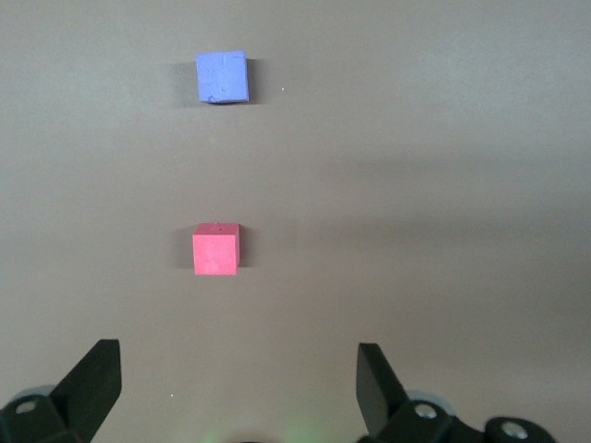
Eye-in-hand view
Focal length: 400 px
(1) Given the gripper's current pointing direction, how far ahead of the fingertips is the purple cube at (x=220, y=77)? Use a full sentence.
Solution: The forward offset of the purple cube at (x=220, y=77) from the gripper's fingertips along the gripper's axis is 14.3 inches.
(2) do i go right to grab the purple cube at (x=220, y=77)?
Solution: no
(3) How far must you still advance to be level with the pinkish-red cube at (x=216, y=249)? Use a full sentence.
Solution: The forward offset of the pinkish-red cube at (x=216, y=249) from the gripper's fingertips along the gripper's axis is 15.6 inches.
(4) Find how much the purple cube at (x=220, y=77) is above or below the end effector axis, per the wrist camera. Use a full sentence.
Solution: In the gripper frame, the purple cube at (x=220, y=77)'s up/down displacement from the approach line is 8.0 inches up.
